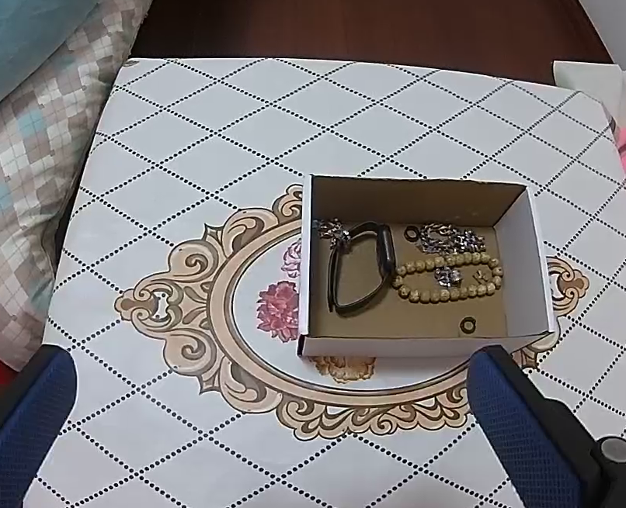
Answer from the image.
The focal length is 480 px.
Could you estimate how far the point at (214, 316) is from the camera?
A. 0.360 meters
B. 0.732 meters
A. 0.360 meters
How far from the camera would you say the point at (456, 305) is?
A. 0.180 meters
B. 0.372 meters
B. 0.372 meters
Depth ordering question: the point at (259, 53) in front of the point at (78, 24) relative to the camera?
A. Yes
B. No
B. No
is the point at (558, 229) closer than 0.6 meters to the camera
A. No
B. Yes
B. Yes
Estimate the distance from the camera to the point at (404, 251).
A. 0.645 meters
B. 0.386 meters
C. 1.079 meters
D. 1.803 meters
B. 0.386 meters
What's the depth of the point at (22, 483) in this frame?
A. 0.041 meters
B. 0.076 meters
B. 0.076 meters
The point at (558, 229) and the point at (456, 305): distance?
A. 0.209 meters
B. 0.135 meters
B. 0.135 meters
